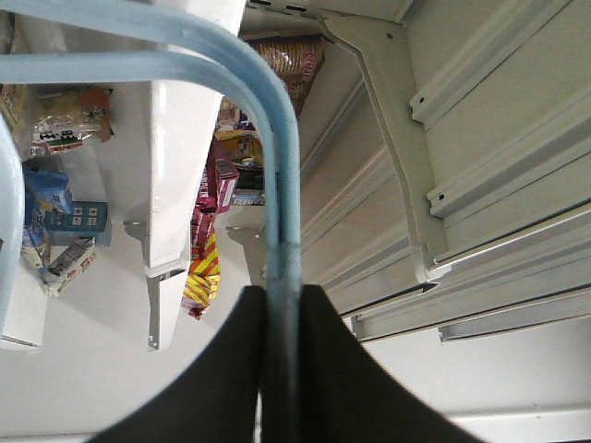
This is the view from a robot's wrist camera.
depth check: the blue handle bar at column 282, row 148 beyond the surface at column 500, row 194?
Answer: no
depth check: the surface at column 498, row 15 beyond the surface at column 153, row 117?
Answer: yes
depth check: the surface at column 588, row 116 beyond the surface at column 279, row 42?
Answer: no
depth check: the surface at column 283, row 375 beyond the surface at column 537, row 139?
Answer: no
